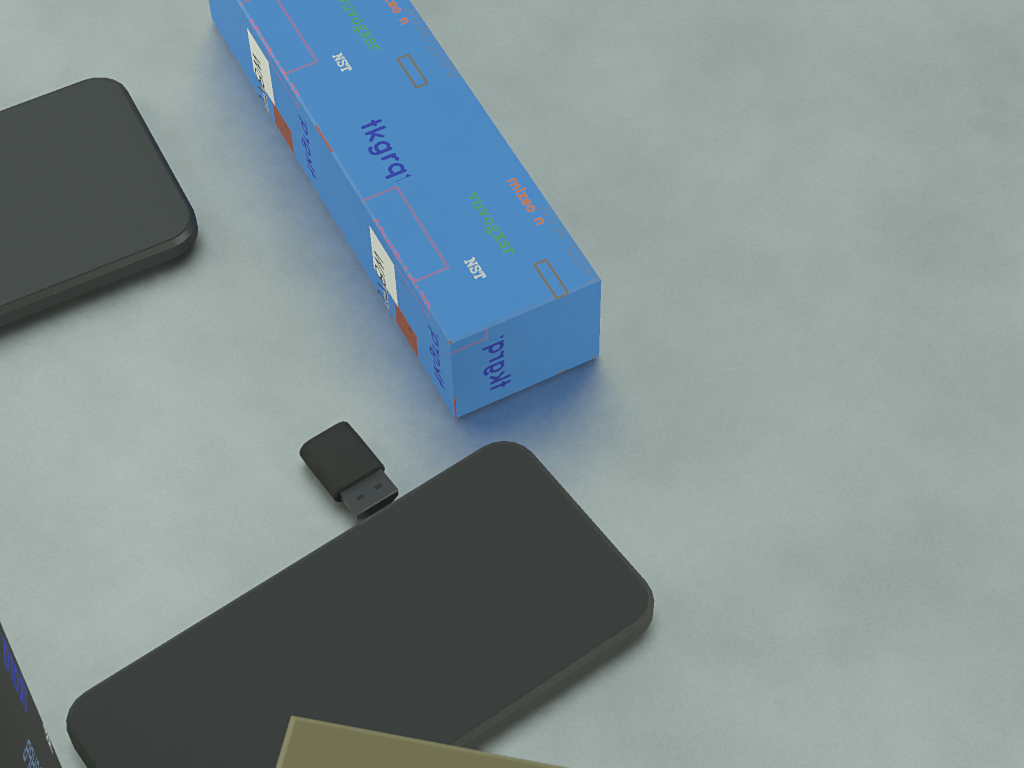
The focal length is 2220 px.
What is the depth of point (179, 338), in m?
0.66
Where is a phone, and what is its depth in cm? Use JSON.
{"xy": [386, 629], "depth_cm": 59.5}
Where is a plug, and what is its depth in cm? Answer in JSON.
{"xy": [349, 470], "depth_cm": 62.4}
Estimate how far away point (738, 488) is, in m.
0.63
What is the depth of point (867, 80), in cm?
71.6
